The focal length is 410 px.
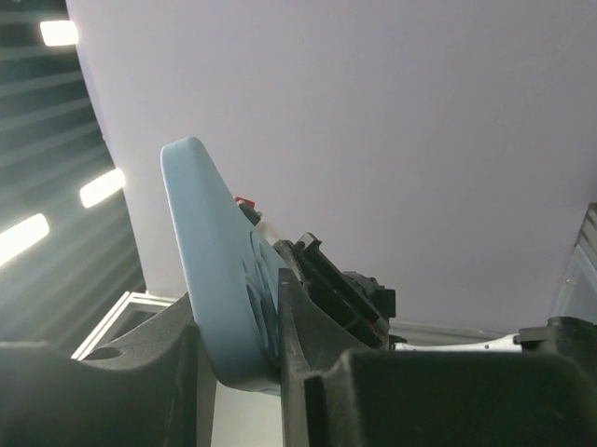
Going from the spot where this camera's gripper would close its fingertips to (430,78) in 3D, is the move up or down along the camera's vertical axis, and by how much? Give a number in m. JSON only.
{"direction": "up", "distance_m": 0.235}

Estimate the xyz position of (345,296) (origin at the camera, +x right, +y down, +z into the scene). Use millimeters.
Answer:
(33, 52, 291)

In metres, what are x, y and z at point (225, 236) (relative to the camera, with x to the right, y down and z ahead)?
(-0.020, 0.003, 0.107)

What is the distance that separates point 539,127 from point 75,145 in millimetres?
2367

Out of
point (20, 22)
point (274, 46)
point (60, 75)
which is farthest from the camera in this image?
point (60, 75)

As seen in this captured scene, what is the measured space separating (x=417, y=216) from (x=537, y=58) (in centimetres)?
29.5

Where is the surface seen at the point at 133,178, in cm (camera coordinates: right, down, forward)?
(-35.3, -9.7, 83.9)

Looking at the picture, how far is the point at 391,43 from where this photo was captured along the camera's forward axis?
1.980ft

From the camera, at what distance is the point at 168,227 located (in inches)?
34.61

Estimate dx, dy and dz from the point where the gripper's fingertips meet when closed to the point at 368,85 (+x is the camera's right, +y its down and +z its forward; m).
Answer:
(0.126, -0.234, 0.492)

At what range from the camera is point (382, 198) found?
0.74 meters

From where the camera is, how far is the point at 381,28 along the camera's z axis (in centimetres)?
59.5

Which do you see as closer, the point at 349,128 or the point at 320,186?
the point at 349,128

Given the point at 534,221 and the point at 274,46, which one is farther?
the point at 534,221

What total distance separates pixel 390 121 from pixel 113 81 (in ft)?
1.68

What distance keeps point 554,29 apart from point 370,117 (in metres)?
0.26

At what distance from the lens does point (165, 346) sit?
0.240ft

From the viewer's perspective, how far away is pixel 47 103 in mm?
2066

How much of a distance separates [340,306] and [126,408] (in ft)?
0.77

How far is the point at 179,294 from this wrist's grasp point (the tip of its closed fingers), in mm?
878

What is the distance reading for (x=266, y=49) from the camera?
25.37 inches

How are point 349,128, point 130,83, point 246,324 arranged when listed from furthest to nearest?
point 130,83, point 349,128, point 246,324

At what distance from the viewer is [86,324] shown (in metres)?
2.43

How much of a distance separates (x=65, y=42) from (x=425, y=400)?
2.66 meters

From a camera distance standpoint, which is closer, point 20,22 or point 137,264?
point 20,22

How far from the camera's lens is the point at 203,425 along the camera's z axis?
0.10m

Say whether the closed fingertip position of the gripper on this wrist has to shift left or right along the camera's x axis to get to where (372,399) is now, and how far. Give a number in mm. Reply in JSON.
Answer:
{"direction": "right", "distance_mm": 23}
